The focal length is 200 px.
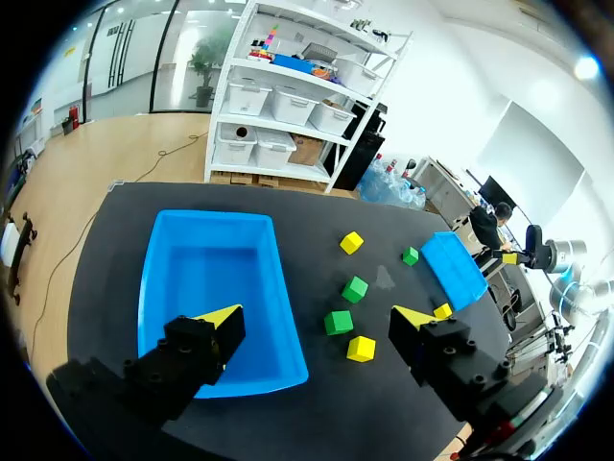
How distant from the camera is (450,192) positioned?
98.66 inches

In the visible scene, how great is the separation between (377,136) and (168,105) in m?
2.94

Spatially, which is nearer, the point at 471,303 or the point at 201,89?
the point at 471,303

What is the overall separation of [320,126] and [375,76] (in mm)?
608

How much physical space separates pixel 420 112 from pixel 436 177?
3.822 feet

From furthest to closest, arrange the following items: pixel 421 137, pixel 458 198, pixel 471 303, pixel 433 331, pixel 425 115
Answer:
pixel 458 198, pixel 421 137, pixel 425 115, pixel 471 303, pixel 433 331

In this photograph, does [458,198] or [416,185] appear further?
[458,198]

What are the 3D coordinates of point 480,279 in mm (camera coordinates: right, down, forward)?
(521, 141, 476)

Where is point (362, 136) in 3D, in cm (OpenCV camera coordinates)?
(40.7, -87.5, 162.7)

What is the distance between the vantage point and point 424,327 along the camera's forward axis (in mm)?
70

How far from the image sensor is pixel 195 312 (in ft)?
0.72

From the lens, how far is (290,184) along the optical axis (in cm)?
178.5

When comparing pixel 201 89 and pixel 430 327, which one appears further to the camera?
pixel 201 89

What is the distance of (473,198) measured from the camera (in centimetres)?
178.5

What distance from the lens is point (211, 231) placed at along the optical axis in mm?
268

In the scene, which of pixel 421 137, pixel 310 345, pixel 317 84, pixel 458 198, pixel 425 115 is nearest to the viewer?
pixel 310 345

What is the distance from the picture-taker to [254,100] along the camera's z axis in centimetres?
111.2

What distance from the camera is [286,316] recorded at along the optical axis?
207 mm

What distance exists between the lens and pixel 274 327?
236 millimetres

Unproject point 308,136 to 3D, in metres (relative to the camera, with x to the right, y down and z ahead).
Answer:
(-0.070, -0.842, 1.596)

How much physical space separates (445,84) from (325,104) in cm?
173.1

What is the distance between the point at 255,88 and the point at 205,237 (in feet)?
4.15

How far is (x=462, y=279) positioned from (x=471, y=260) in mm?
161
